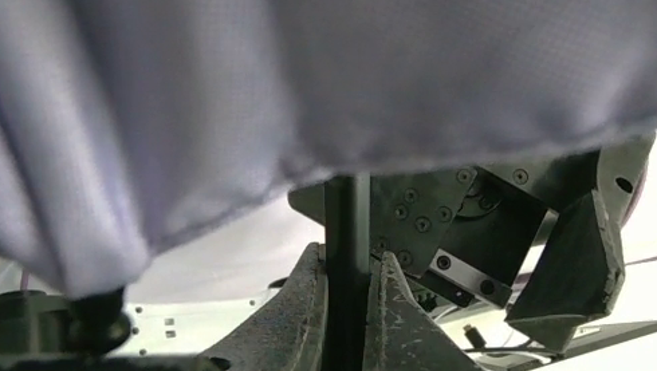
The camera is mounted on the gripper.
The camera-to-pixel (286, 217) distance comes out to 0.766 m.
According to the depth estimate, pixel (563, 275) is 0.176 m from the camera.
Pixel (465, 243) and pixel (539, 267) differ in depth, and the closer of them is pixel (539, 267).
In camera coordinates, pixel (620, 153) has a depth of 0.214 m.
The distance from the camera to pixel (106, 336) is 0.461 m.
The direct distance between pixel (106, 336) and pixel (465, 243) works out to 0.332 m.
